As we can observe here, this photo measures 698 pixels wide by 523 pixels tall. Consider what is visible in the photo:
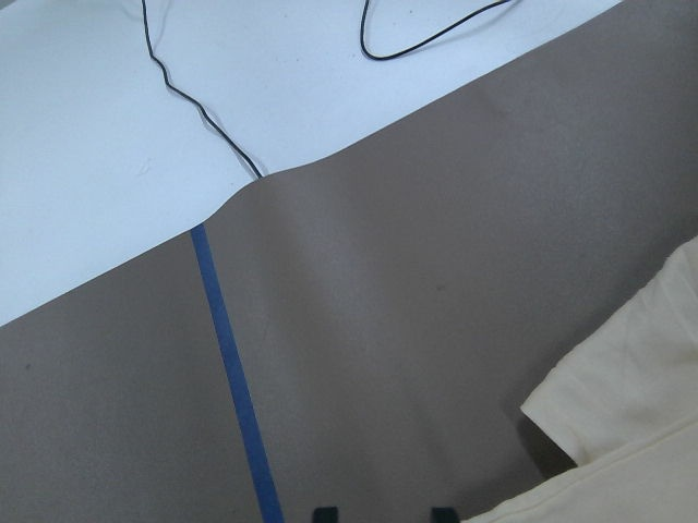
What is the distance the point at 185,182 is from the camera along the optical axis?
50.7 cm

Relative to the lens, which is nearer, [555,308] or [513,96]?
[555,308]

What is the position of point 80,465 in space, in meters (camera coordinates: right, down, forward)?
(-0.150, 0.112, 0.281)

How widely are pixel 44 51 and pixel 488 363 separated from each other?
755mm

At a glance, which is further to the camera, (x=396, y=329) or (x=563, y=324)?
(x=396, y=329)

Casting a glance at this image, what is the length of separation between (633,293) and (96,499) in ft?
0.958

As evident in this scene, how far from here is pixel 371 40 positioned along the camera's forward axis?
1.706ft

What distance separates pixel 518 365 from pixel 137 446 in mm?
205

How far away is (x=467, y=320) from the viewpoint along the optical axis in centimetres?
25.3

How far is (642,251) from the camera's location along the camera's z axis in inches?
9.60

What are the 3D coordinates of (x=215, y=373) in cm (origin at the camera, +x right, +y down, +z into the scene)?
(-7.5, 6.1, 28.2)

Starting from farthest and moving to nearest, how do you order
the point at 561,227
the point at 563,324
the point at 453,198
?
1. the point at 453,198
2. the point at 561,227
3. the point at 563,324

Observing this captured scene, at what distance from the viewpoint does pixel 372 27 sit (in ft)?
1.733

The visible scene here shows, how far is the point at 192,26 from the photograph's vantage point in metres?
0.623

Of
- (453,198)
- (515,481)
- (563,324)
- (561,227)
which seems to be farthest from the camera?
(453,198)

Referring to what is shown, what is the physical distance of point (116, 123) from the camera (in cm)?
58.2

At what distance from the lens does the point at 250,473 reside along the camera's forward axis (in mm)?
252

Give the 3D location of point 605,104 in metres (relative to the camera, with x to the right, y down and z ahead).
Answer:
(0.144, -0.090, 0.285)

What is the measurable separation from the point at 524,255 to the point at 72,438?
0.271 metres

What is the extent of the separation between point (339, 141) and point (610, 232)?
27.9cm

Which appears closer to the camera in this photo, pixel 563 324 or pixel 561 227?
pixel 563 324

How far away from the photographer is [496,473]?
0.220 meters

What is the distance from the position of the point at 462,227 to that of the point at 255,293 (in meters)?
0.124
